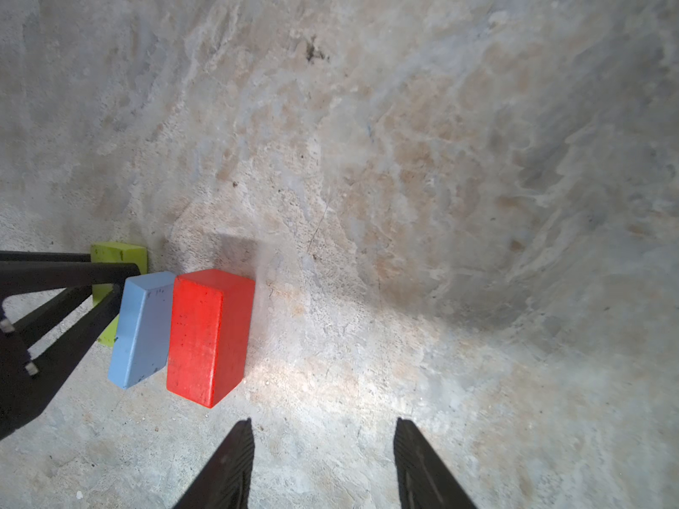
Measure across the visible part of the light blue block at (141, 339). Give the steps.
Real span ~ 6.1 cm
Edges: (134, 384), (154, 273)
Span in pixels = sqrt((154 - 134)**2 + (384 - 273)**2) = 113 px
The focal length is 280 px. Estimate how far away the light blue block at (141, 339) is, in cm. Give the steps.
Distance from the camera = focal length * real span / span in pixels = 280 * 6.1 / 113 = 15.1 cm
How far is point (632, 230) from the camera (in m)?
0.109
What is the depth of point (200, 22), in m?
0.150
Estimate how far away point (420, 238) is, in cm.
13.2
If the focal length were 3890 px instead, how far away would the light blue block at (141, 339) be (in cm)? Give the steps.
Distance from the camera = focal length * real span / span in pixels = 3890 * 6.1 / 113 = 210.0 cm
